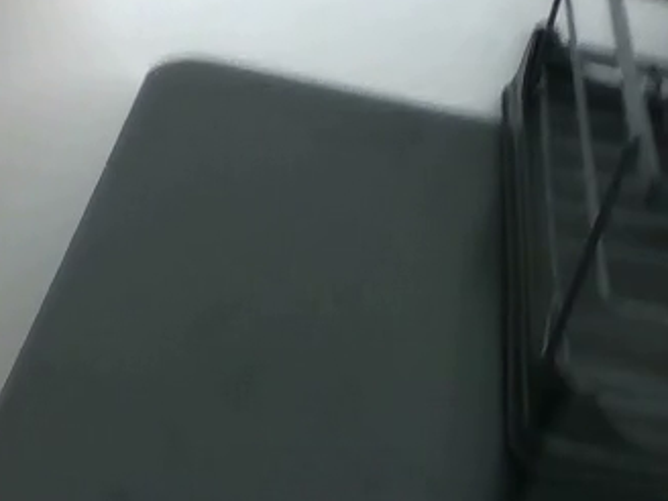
depth reading for the spot at pixel x=552, y=330 ... 0.490 m
the spot at pixel x=524, y=37 depth estimate ... 0.712 m
the spot at pixel x=514, y=465 range from camera ... 0.483 m
